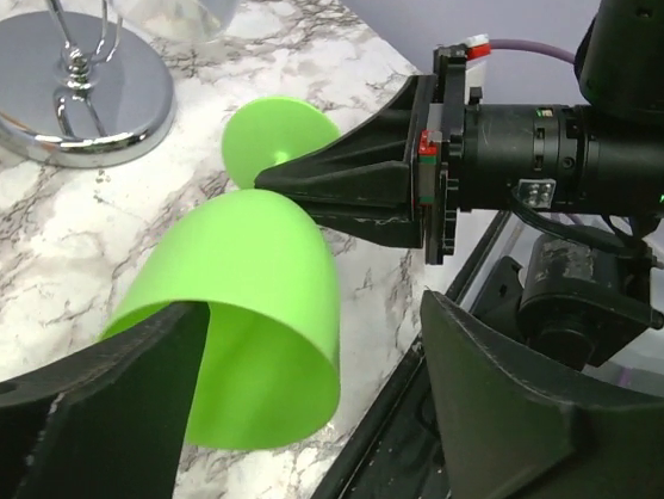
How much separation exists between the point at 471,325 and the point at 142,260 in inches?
10.89

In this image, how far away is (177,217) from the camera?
0.357 metres

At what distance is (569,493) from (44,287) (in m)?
0.322

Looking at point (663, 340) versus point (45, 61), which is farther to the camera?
point (45, 61)

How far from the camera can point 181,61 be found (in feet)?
1.414

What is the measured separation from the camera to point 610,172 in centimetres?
22.0

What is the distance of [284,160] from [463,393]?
20.3cm

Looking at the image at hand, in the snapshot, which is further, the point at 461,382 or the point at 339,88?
the point at 339,88

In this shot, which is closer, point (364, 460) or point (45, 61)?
point (364, 460)

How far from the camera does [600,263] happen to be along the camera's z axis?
0.301 m

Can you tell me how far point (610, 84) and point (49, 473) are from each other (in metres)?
0.230

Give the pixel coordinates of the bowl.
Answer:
(254, 309)

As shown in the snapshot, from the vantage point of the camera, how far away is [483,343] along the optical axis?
9.9 centimetres

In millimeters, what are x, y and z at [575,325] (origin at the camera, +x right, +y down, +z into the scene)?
(151, 47, 287)

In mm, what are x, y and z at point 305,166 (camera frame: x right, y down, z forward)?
(-14, -44, 247)

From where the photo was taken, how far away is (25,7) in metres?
0.393

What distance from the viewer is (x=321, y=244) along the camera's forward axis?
19.4 cm

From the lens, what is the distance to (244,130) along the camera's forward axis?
0.894ft
